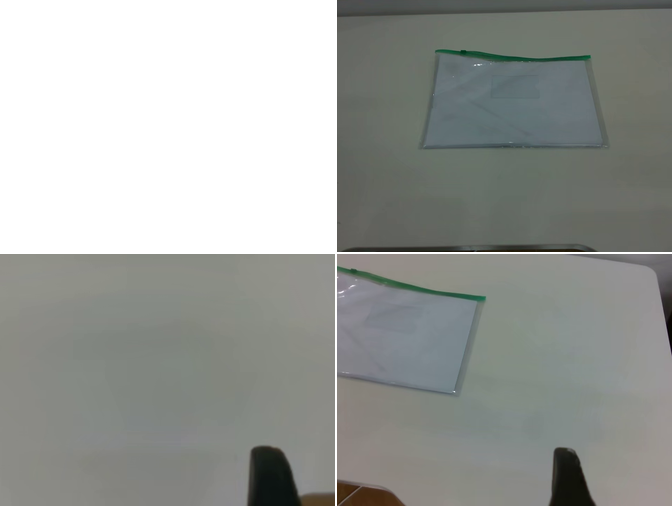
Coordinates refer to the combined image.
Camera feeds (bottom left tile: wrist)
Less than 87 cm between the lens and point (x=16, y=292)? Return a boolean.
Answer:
True
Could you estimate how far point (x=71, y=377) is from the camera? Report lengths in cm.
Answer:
I'd say 51.3 cm.
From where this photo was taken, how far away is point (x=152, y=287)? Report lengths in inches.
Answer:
Around 21.5 in.
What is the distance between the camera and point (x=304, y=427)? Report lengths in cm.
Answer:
I'd say 49.9 cm.
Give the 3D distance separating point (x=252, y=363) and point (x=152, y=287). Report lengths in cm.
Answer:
It comes to 13.3 cm.
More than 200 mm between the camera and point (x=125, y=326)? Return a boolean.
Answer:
True
